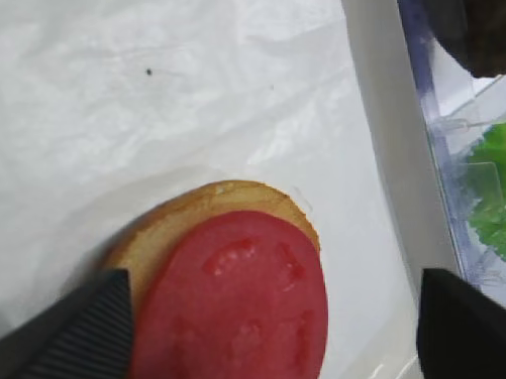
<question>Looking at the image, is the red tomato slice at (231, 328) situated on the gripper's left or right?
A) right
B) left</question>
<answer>B)</answer>
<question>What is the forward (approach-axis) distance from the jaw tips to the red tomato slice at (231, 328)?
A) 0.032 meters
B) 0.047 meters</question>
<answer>A)</answer>
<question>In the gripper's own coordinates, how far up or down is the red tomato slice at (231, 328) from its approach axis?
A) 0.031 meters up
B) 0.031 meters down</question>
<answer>B)</answer>
